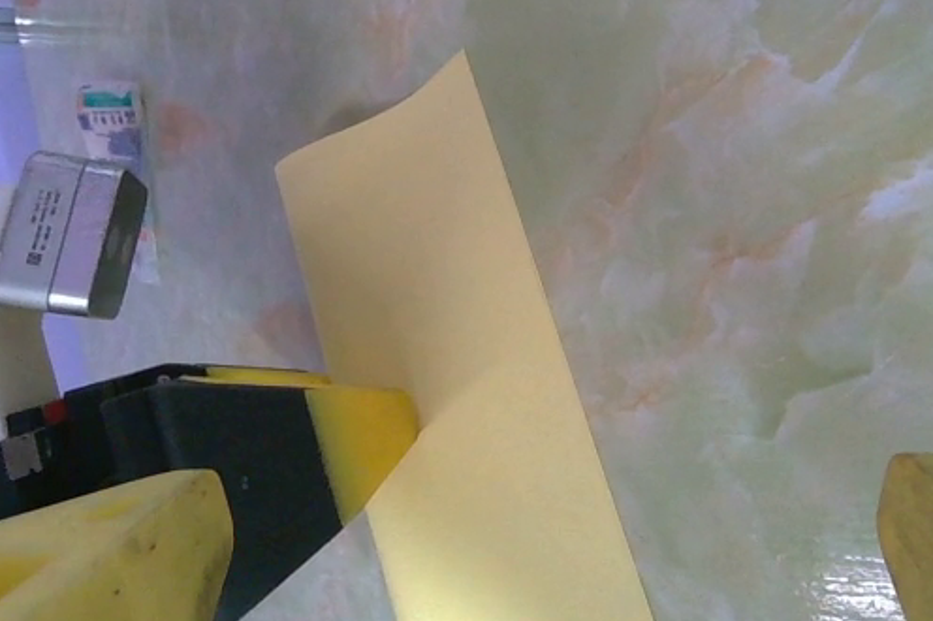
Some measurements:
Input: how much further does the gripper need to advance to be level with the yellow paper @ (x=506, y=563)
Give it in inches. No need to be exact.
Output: 3 in
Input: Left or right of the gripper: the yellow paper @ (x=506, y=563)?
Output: Left
